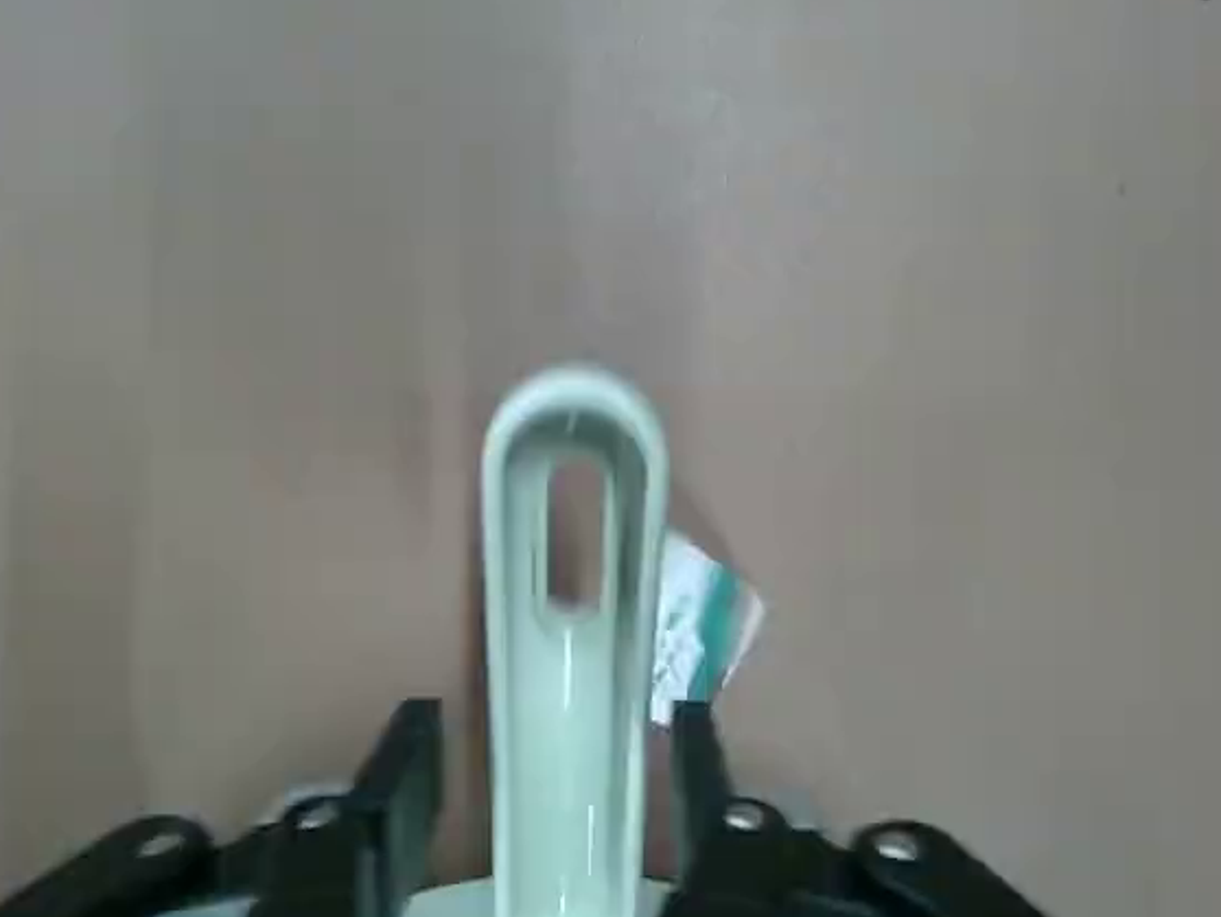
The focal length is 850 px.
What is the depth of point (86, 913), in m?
0.09
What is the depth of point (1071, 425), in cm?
23.7
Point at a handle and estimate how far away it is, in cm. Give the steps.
Location: (567, 668)
Opposite edges: (489, 673), (649, 674)
Size in the image = sqrt((649 - 489)^2 + (674 - 673)^2) = 160 px
Actual size: about 2.9 cm
Depth = focal length * actual size / size in the image = 850 * 2.9 / 160 = 15.4 cm
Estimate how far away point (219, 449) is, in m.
0.23
